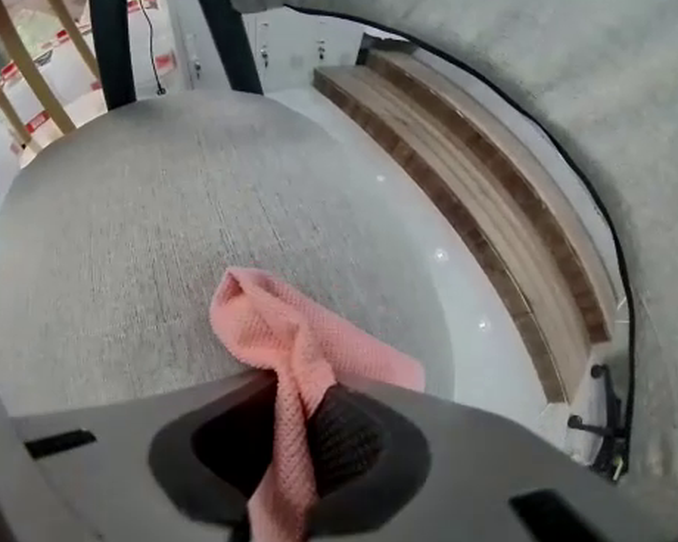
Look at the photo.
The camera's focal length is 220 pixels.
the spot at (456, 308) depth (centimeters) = 68.0
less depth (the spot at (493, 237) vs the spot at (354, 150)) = spot at (493, 237)
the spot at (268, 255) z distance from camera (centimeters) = 12.4
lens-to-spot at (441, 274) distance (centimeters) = 70.6
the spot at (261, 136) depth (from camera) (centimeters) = 14.5
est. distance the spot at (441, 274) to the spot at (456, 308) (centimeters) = 11.5
